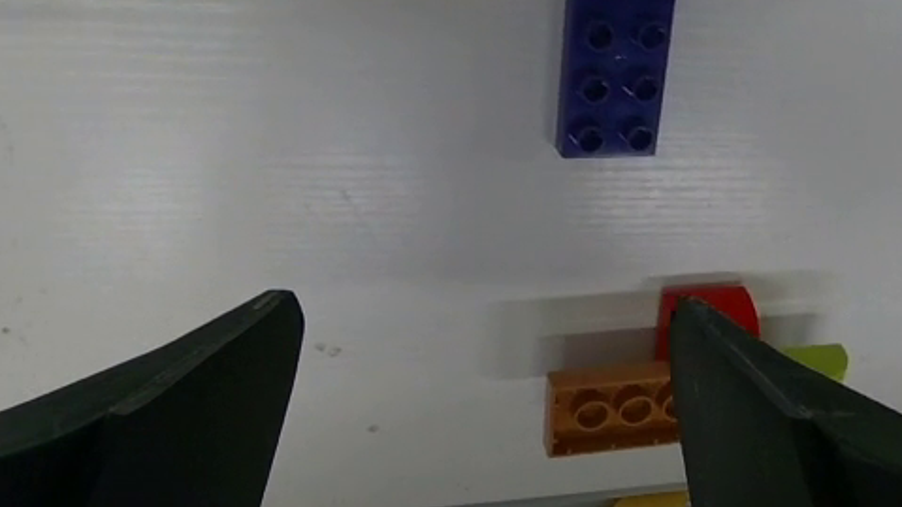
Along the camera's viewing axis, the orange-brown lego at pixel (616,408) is 26.0 cm out.
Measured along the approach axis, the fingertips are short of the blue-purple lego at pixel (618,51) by 10.0 cm.
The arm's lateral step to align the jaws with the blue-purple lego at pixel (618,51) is 3.9 cm right.
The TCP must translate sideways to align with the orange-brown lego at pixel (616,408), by 4.5 cm right.
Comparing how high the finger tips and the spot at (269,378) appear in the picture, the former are higher.
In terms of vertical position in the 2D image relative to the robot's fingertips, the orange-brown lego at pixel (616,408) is further down.
